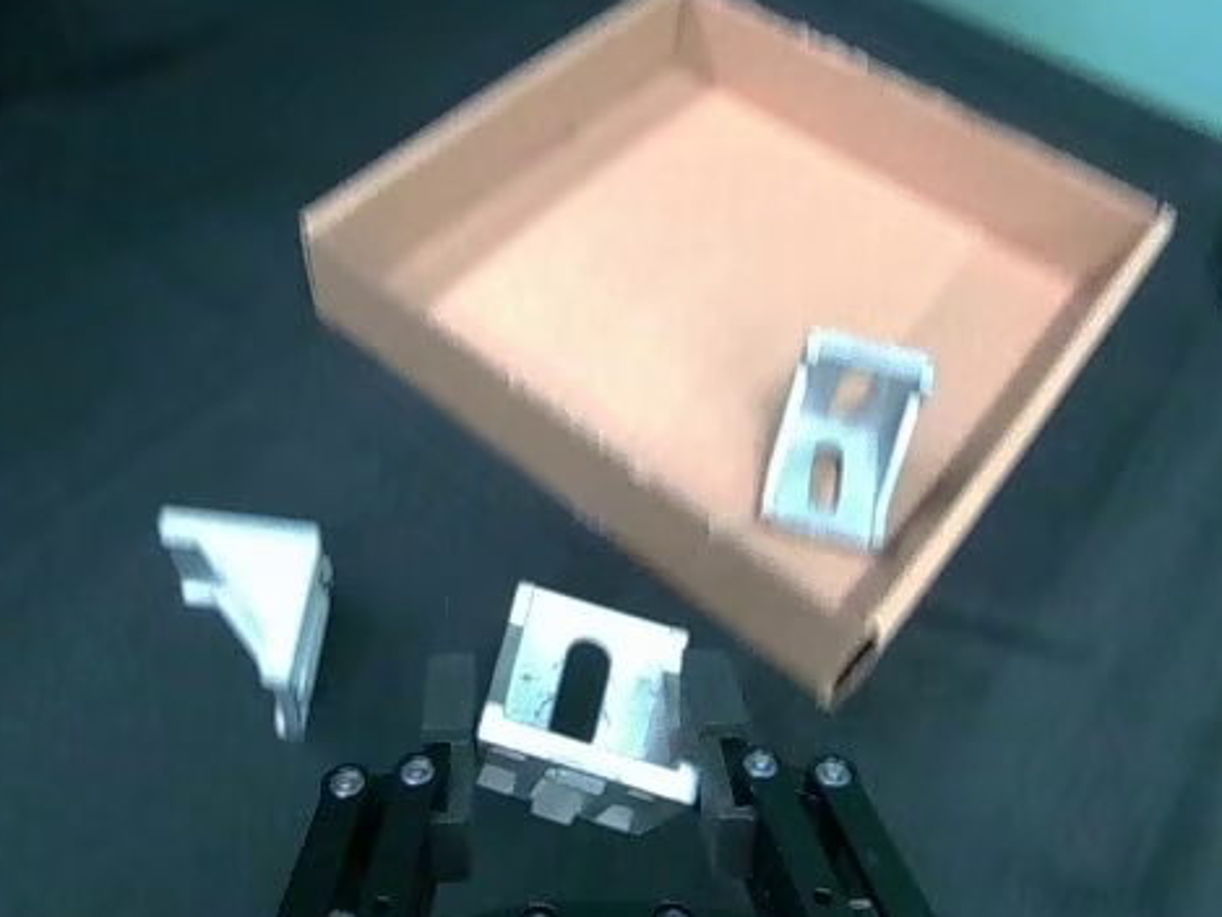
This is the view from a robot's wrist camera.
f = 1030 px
Q: how wide the tan box at pixel <597, 261> is?
A: 20.4 centimeters
Q: Find the depth of the tan box at pixel <597, 261>.
A: 36.1 centimeters
